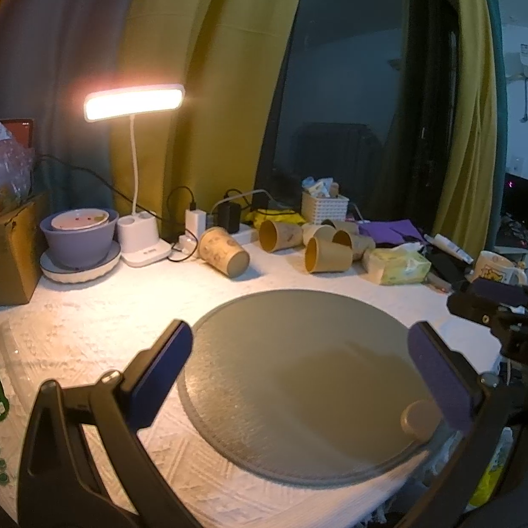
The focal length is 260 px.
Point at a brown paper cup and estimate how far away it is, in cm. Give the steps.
Pixel: (218, 247)
Edges: (211, 265), (235, 240)
Size in the image = sqrt((235 - 211)**2 + (265 - 240)**2) = 35 px
True size ~ 6.1 cm
Depth = focal length * true size / size in the image = 260 * 6.1 / 35 = 45.3 cm
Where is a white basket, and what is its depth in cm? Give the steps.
Pixel: (317, 210)
Edges: (301, 207), (347, 210)
Size in the image = sqrt((347 - 301)**2 + (210 - 207)**2) = 46 px
True size ~ 12.3 cm
Depth = focal length * true size / size in the image = 260 * 12.3 / 46 = 69.5 cm
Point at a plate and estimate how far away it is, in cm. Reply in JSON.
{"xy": [86, 277], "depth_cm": 32.0}
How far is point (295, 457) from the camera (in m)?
0.167
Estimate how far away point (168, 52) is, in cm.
33.4
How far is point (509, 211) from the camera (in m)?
1.416
